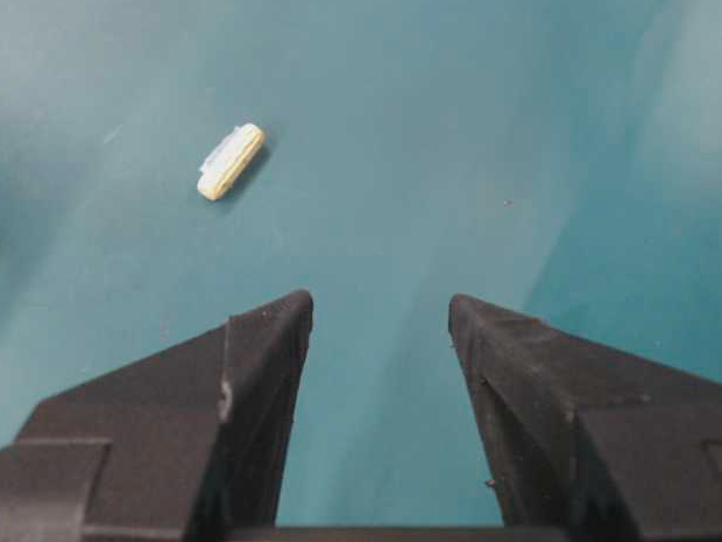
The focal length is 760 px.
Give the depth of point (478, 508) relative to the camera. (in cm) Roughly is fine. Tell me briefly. Somewhere near 20 centimeters.
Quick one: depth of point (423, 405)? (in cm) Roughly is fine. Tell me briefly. I'd estimate 20 centimeters.
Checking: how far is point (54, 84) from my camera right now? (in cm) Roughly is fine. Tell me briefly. It's about 21 centimeters away.
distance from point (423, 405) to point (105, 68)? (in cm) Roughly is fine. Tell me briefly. I'd say 13 centimeters.
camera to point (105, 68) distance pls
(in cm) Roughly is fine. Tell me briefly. Maybe 22 centimeters.
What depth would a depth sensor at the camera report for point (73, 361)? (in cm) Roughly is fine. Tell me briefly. 19 centimeters or so.
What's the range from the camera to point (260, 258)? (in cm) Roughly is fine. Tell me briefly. About 21 centimeters from the camera.
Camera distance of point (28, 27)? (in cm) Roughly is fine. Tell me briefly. That's 22 centimeters.
